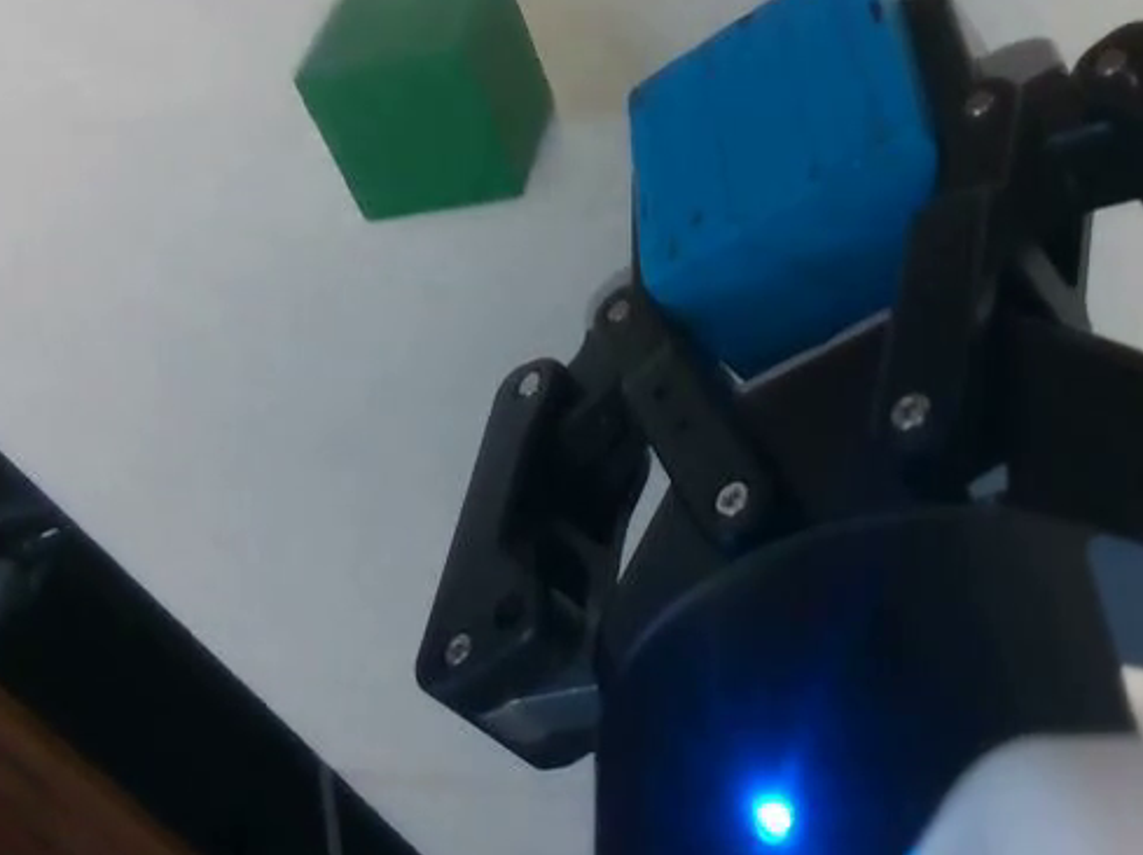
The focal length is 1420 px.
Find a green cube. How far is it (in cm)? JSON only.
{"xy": [424, 92], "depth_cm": 37.1}
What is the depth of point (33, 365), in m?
0.545
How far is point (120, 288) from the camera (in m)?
0.511
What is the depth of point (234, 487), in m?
0.578
